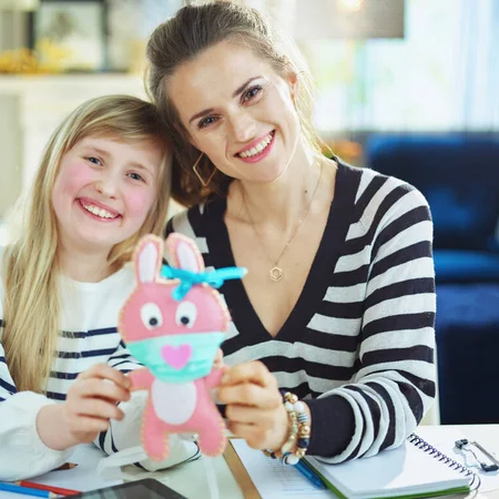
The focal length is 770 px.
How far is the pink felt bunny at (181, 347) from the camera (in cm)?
78.2
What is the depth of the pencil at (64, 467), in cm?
101.3
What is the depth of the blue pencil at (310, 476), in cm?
98.1
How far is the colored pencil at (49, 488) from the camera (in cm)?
94.2
